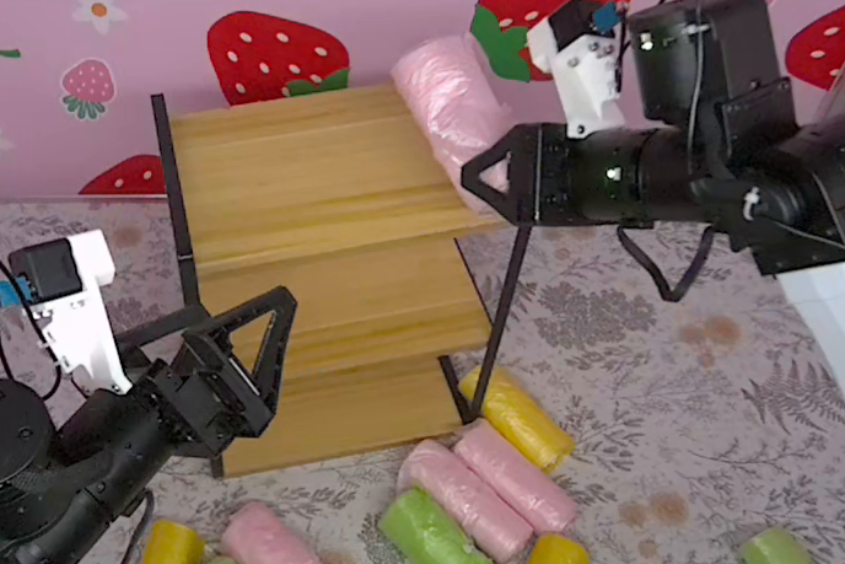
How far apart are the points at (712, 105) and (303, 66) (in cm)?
70.6
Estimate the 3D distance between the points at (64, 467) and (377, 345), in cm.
49.0
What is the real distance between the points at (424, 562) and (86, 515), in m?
0.497
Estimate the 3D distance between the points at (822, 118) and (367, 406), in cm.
70.5
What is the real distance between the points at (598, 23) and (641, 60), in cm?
9.4
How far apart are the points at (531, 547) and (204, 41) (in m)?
0.687
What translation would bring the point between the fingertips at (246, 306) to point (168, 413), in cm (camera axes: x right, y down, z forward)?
-3.5, 5.6, -8.3
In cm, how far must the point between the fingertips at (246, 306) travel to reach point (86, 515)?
16.5
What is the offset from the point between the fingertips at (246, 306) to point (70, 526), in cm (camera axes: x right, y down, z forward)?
-8.1, 11.0, -10.9
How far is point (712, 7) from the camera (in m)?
0.454
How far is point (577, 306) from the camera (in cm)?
112.3
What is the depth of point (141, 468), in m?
0.485
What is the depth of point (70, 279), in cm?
48.4
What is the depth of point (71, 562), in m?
0.461
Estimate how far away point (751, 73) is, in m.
0.466
